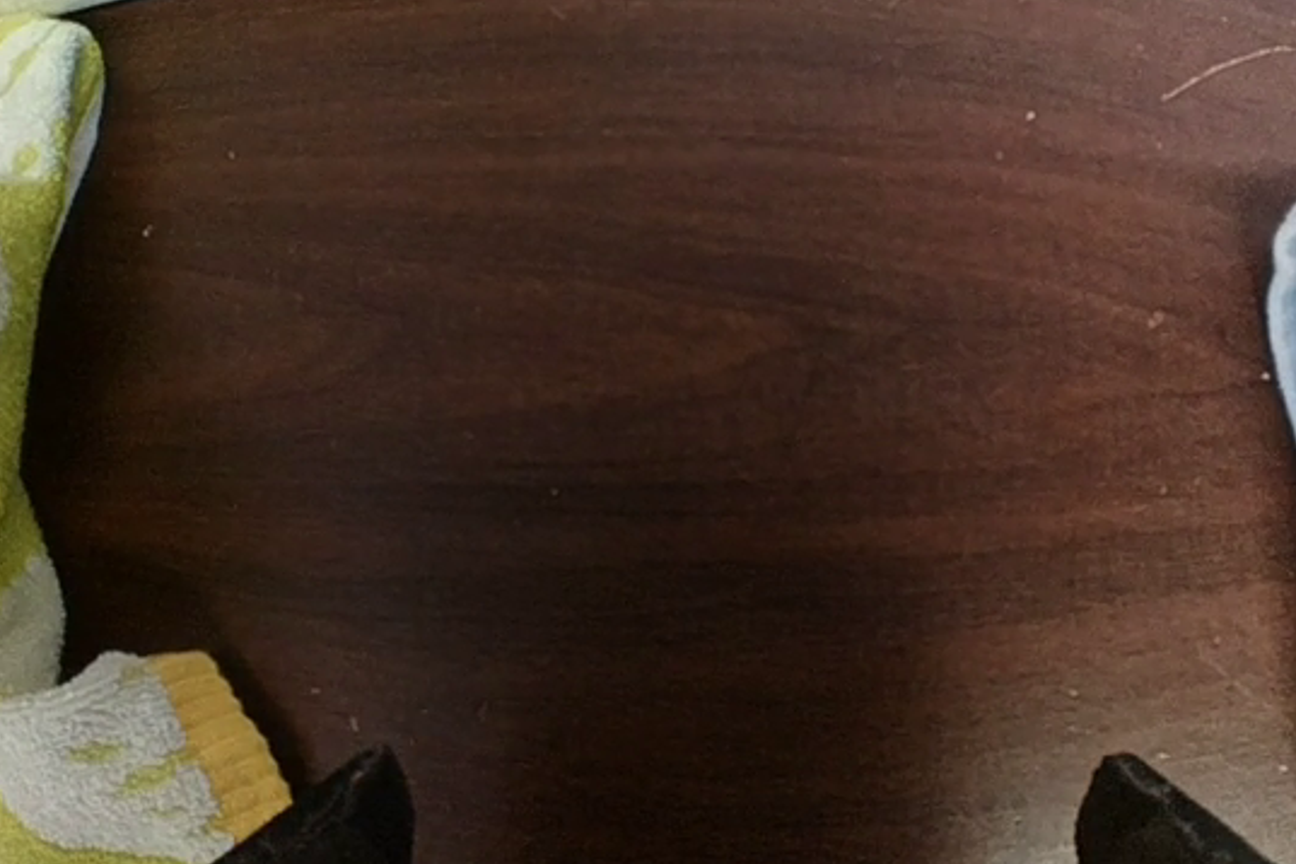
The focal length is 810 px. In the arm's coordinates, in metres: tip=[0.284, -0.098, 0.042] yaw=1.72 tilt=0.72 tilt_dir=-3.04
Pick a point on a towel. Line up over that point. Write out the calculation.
Towel: pixel (102, 785)
Spot straight below the gripper: (737, 771)
Gap right in the picture ≈ -0.101 m
Gap up in the picture ≈ -0.009 m
Picture right, in the arm's axes = (cos(yaw), sin(yaw)) = (cos(1.72), sin(1.72)) = (-0.149, 0.989)
Picture up, in the arm's axes = (-sin(yaw), cos(yaw)) = (-0.989, -0.149)
Move = gap right · picture right + gap up · picture up = -0.101 · (-0.149, 0.989) + (-0.009) · (-0.989, -0.149) = (0.024, -0.099) m
Target = tip + move = (0.284, -0.098) + (0.024, -0.099) = (0.308, -0.197) m
Length of the move = √(0.024² + (-0.099)²) = 0.102 m
Lined up already (within 0.02 m)? 0.102 ≥ 0.02, so no
